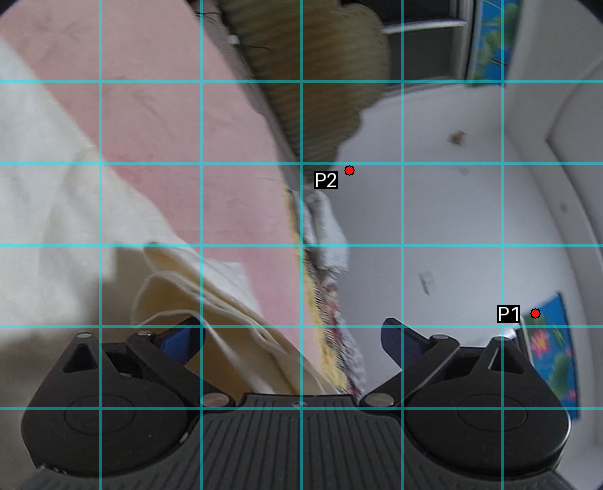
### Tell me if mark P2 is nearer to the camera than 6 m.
Yes

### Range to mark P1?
1.69 m

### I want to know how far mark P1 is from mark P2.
2.11 m

